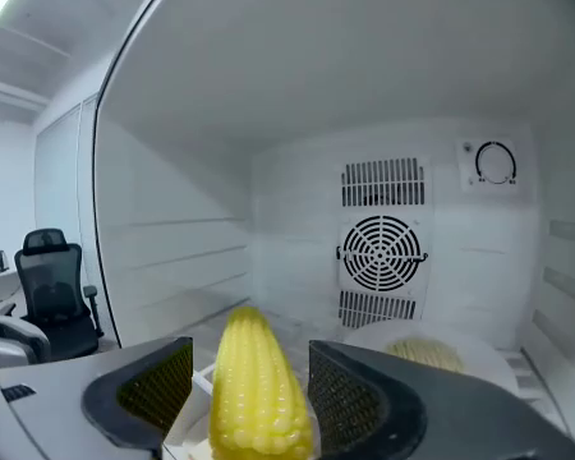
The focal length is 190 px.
Question: How much distance separates the camera from the fridge @ (x=410, y=169)?
Answer: about 7 in

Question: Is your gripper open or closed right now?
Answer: Your gripper is partly open, with its fingers apart on either side of a yellow corn cob.

Question: How do pixel (x=197, y=97) and pixel (x=214, y=341) compare, which is closer to the camera?
Answer: pixel (x=197, y=97)

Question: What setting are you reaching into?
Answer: Inside a white fridge

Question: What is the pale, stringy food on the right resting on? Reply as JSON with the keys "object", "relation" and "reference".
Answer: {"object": "pale stringy food", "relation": "on", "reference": "white plate"}

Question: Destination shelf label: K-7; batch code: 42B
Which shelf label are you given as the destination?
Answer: The destination shelf label is K-7.

